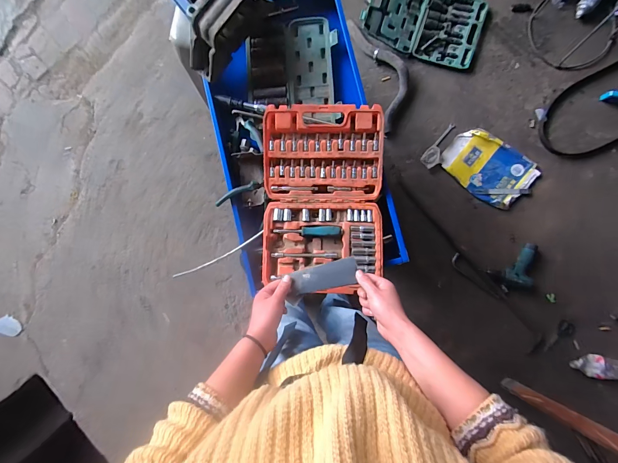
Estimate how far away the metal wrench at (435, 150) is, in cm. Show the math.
Opposite edges: (455, 125), (421, 162)
Physical size parallel to the image plane: about 20.9 cm
Size in the image = sqrt((455 - 421)^2 + (162 - 125)^2) = 50 px
Focal length: about 310 px
Depth = focal length * physical size / size in the image = 310 * 20.9 / 50 = 129.6 cm
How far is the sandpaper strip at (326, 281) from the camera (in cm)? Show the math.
Opposite edges: (291, 287), (356, 268)
Physical size parallel to the image plane: about 12.7 cm
Size in the image = sqrt((356 - 291)^2 + (287 - 268)^2) = 68 px
Depth = focal length * physical size / size in the image = 310 * 12.7 / 68 = 57.9 cm
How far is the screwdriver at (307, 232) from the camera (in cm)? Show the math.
Opposite edges: (273, 232), (341, 230)
Physical size parallel to the image plane: about 14.6 cm
Size in the image = sqrt((341 - 273)^2 + (232 - 230)^2) = 68 px
Depth = focal length * physical size / size in the image = 310 * 14.6 / 68 = 66.6 cm
